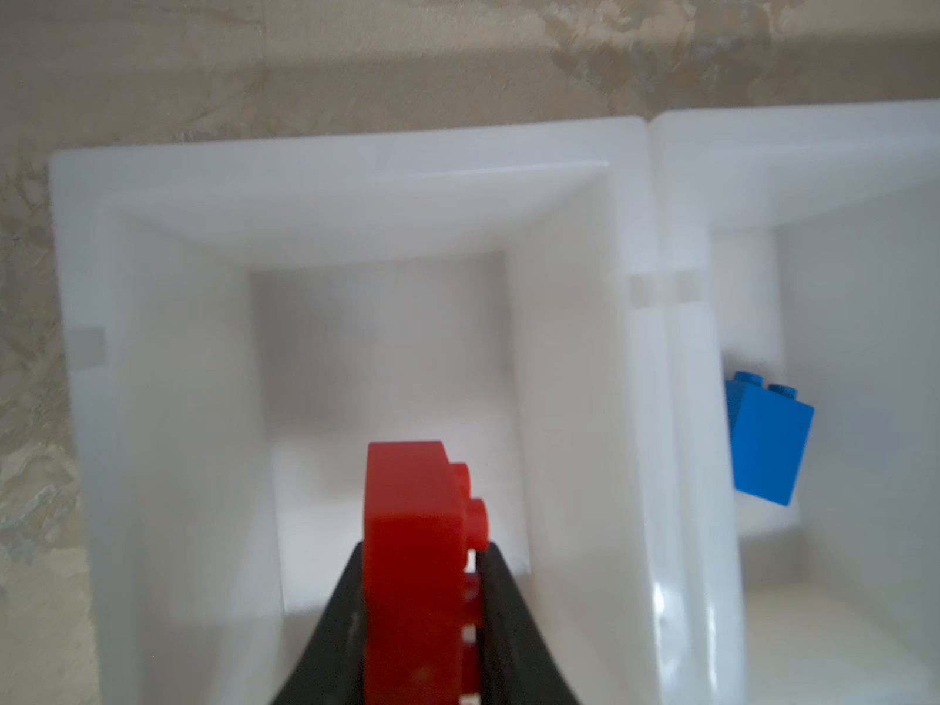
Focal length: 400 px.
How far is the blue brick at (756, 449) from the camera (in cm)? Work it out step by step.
Actual size ≈ 4.1 cm
Edges: (745, 492), (773, 384)
Apparent size = √((773 - 745)² + (492 - 384)²) = 112 px
Depth = focal length · actual size / apparent size = 400 · 4.1 / 112 = 14.6 cm
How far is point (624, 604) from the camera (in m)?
0.09
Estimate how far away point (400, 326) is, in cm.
15.4
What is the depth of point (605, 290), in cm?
8.9
